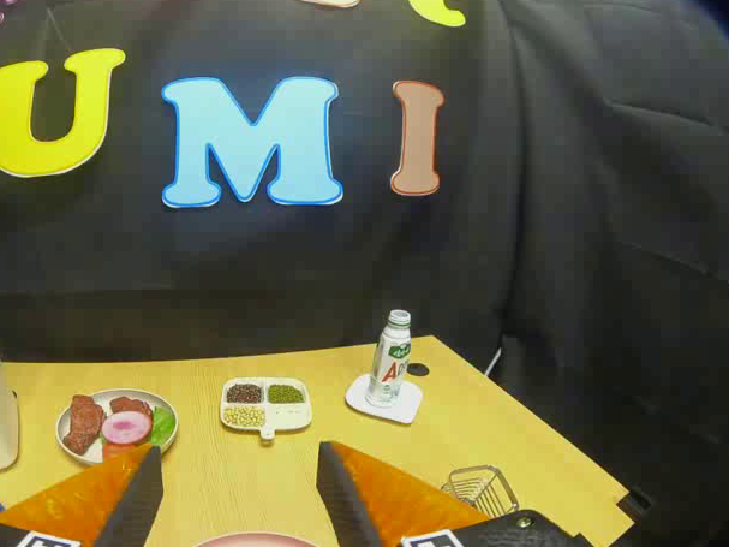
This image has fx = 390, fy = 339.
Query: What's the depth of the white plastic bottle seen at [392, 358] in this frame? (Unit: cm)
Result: ~66.6 centimetres.
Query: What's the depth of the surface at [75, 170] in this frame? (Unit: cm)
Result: ~51.9 centimetres.
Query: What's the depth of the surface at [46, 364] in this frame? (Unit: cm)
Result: ~56.5 centimetres.
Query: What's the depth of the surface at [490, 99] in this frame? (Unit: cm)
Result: ~89.1 centimetres.
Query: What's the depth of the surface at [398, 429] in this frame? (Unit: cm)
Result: ~60.4 centimetres.
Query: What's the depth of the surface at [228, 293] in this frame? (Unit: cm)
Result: ~72.6 centimetres.
